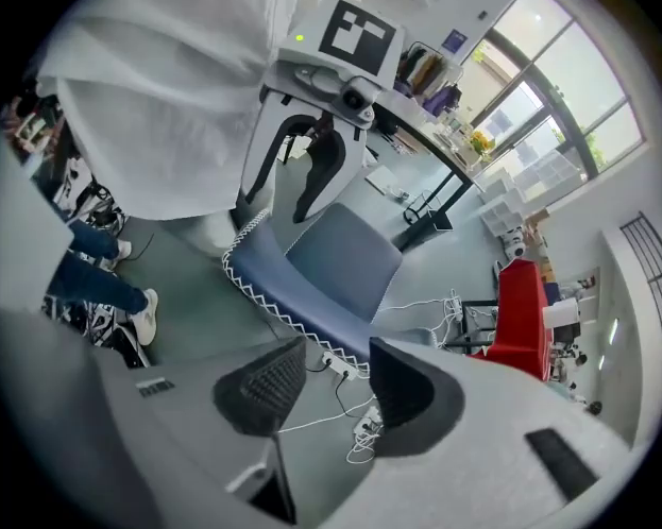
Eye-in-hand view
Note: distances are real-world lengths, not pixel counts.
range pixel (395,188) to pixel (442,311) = 1.3 m
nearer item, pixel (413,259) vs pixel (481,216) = pixel (413,259)
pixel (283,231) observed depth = 1.0 m
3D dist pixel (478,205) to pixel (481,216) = 0.3 m
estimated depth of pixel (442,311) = 1.2 m
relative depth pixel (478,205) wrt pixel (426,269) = 1.0 m
